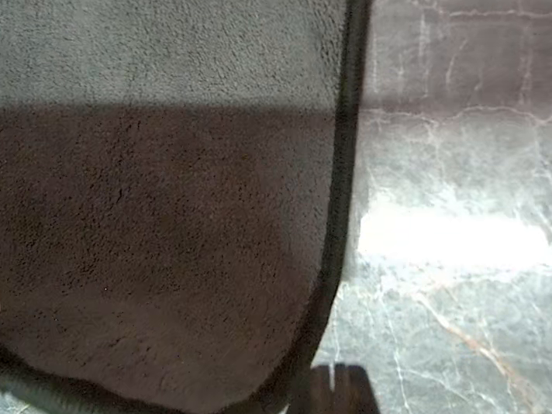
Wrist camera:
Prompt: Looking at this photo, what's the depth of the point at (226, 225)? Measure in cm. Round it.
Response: The depth is 21 cm.

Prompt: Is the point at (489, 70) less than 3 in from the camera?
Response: No.

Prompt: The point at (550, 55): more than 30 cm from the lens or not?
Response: No.

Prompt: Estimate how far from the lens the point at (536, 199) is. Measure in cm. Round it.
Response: I'd estimate 17 cm.

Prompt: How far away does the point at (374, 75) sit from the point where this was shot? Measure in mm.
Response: It's about 178 mm away.

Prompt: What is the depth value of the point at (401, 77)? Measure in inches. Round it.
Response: It's roughly 7 in from the lens.

